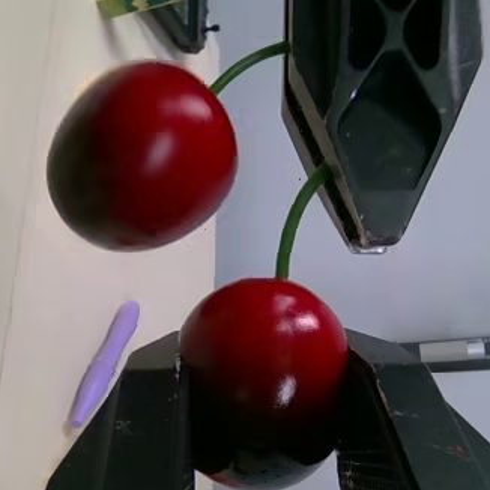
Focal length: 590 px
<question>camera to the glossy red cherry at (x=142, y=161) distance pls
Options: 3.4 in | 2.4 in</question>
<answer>3.4 in</answer>
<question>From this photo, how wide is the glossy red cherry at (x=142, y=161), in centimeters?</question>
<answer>3.1 cm</answer>
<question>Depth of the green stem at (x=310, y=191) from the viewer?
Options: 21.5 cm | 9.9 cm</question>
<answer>9.9 cm</answer>
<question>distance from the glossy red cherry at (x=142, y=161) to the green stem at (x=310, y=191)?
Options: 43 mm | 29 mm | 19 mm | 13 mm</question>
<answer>29 mm</answer>
